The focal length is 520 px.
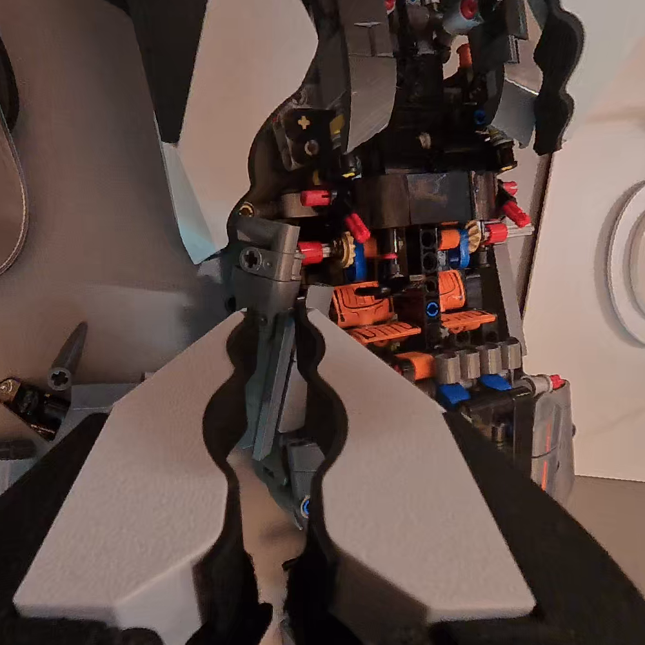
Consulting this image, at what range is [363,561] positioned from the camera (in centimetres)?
6.7

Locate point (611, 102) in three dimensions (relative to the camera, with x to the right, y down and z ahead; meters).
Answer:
(0.134, -0.102, 0.270)

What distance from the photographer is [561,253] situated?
25.9 cm

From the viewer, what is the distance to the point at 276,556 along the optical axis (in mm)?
198

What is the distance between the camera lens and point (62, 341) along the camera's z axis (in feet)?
0.533

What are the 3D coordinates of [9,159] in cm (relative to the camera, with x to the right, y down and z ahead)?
(-8.8, -4.4, 14.0)

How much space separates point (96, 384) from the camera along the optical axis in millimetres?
160

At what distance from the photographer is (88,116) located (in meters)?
0.166

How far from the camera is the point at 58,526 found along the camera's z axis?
6.8 centimetres

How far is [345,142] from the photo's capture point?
156mm

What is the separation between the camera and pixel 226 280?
0.187 m
